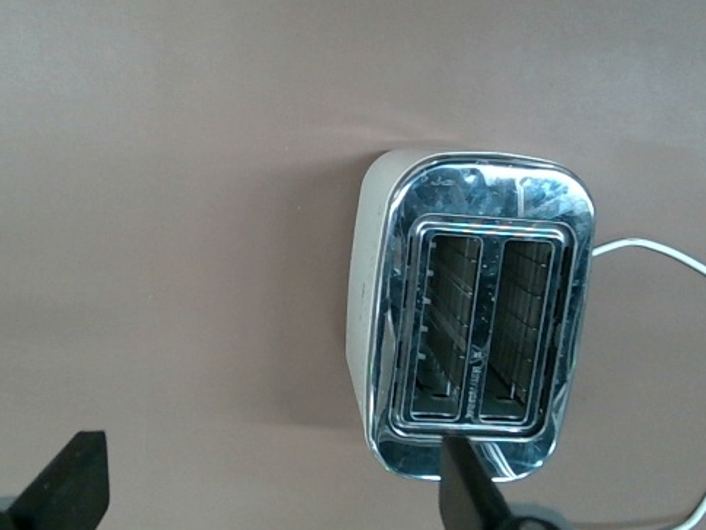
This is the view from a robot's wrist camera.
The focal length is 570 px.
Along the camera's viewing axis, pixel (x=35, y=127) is 51.5 cm out.
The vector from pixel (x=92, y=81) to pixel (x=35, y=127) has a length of 7.2 cm.
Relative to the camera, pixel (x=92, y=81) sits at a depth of 51.1 cm.
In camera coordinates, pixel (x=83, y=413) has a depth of 58.6 cm.
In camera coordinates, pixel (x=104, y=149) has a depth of 52.7 cm.
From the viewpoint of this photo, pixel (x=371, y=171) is 52.0 cm away.
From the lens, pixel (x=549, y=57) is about 55.6 cm away.
